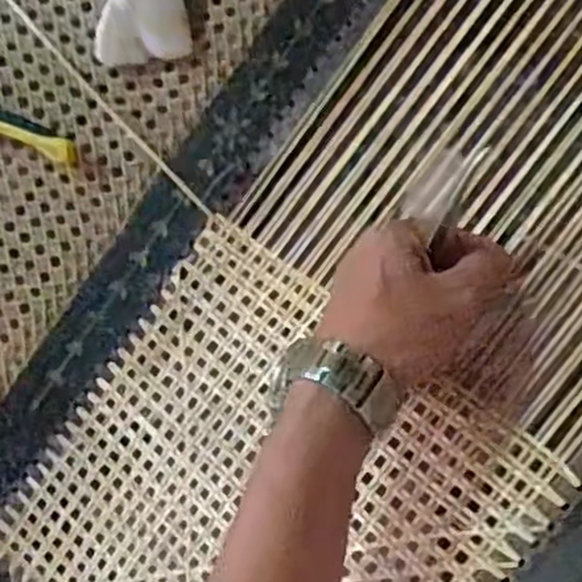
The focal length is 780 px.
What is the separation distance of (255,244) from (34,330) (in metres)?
0.17

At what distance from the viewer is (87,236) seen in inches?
21.89

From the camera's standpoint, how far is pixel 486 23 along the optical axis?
522 millimetres

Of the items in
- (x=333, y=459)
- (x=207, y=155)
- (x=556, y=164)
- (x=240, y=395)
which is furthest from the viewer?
(x=207, y=155)

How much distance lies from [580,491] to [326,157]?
27.2cm

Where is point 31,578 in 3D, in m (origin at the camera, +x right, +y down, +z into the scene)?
(-0.184, 0.204, 0.541)

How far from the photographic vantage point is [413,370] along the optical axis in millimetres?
360

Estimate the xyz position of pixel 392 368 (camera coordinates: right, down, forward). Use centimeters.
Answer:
(4.7, 3.7, 35.5)

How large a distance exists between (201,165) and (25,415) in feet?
0.69

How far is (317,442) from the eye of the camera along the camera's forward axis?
1.108 ft

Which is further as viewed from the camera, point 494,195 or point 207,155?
point 207,155

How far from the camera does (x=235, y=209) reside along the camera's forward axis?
543mm

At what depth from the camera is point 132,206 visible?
21.88 inches

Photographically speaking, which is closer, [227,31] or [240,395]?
[240,395]

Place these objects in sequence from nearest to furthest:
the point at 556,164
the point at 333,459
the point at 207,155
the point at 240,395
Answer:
the point at 333,459
the point at 556,164
the point at 240,395
the point at 207,155

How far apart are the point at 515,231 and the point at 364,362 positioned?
151mm

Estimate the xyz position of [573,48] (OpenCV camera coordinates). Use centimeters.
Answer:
(17.0, -14.1, 48.3)

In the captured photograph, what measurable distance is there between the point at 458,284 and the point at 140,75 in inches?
11.10

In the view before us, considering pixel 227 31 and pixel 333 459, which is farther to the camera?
pixel 227 31

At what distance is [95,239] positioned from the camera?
1.825 feet

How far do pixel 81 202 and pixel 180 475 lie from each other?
0.20 meters

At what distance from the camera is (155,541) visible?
49.7cm

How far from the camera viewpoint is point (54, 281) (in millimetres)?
560
